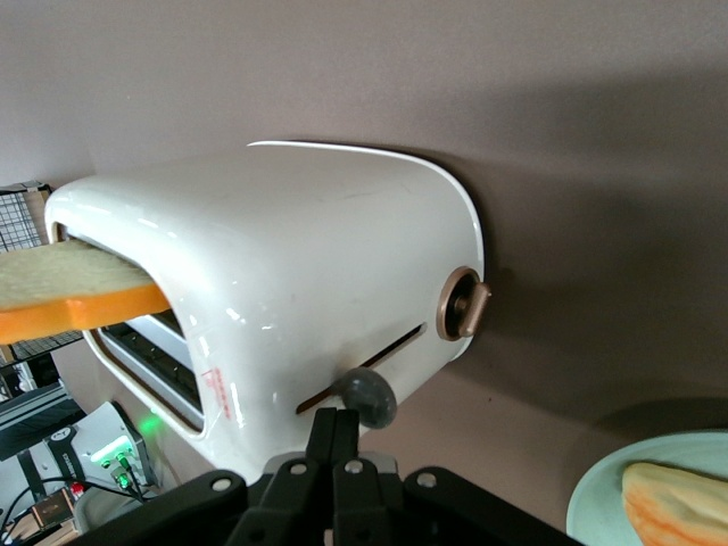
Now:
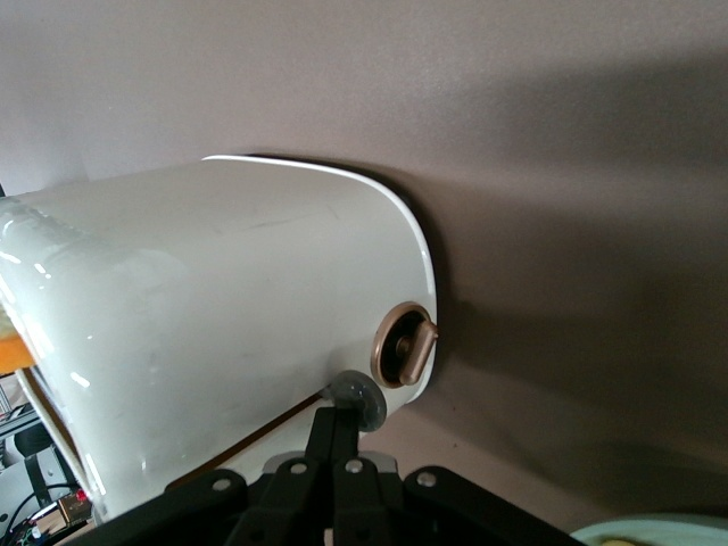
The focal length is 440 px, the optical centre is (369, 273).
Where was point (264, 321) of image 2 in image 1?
[368, 274]
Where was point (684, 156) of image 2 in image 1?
[706, 138]
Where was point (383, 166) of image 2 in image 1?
[433, 151]
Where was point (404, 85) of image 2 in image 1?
[457, 79]
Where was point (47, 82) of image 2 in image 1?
[52, 71]
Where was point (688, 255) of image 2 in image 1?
[707, 219]
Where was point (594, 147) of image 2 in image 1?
[630, 132]
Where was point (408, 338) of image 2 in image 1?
[464, 297]
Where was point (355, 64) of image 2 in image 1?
[410, 59]
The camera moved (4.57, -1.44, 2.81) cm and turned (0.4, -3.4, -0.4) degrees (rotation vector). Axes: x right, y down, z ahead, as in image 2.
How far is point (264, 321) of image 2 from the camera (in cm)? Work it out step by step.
Match in image 1: (368, 274)
Lens distortion: small
With the camera's turn undone = (368, 274) rotated by (-0.4, 3.4, 0.4) degrees = (394, 277)
Disparity in x = 394 - 264 = 130 px
Pixels from centre = 394 - 369 = 25 px
Depth = (focal length × move right - pixels from centre × move ahead) / disparity = (440 × 4.57 - 25 × 2.81) / 130 = (2010.8 - 70.25) / 130 = 1940.55 / 130 = 14.9 cm
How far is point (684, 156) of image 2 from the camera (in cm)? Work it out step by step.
Match in image 1: (706, 138)
Lens distortion: small
With the camera's turn undone = (706, 138) rotated by (-0.4, 3.4, 0.4) degrees = (750, 137)
Disparity in x = 750 - 684 = 66 px
Pixels from centre = 750 - 369 = 381 px
Depth = (focal length × move right - pixels from centre × move ahead) / disparity = (440 × 4.57 - 381 × 2.81) / 66 = (2010.8 - 1070.61) / 66 = 940.19 / 66 = 14.2 cm
